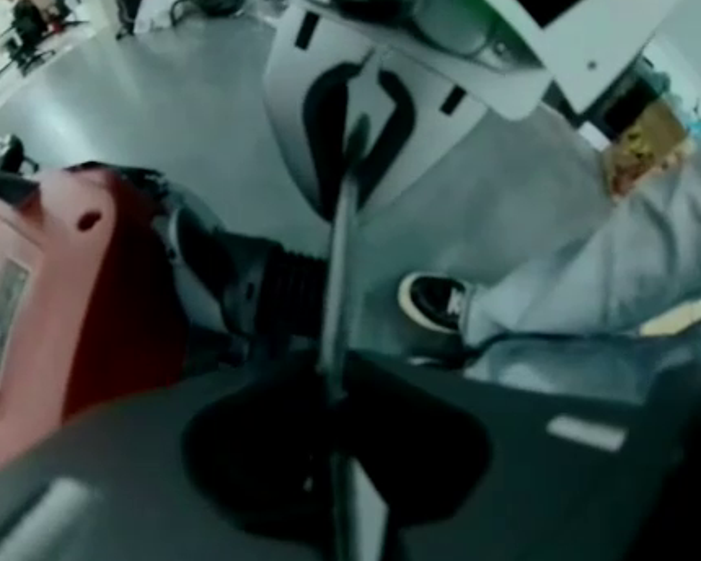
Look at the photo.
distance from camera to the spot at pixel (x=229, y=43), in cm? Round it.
About 77 cm.
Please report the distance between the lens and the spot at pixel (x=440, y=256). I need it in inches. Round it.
About 23 in.
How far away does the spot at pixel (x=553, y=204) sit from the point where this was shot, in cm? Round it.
About 70 cm.
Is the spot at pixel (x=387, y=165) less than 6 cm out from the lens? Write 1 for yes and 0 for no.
0
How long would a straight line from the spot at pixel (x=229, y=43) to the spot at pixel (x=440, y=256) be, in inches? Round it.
About 54 in.
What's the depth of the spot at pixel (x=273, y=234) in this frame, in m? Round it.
About 0.54 m.
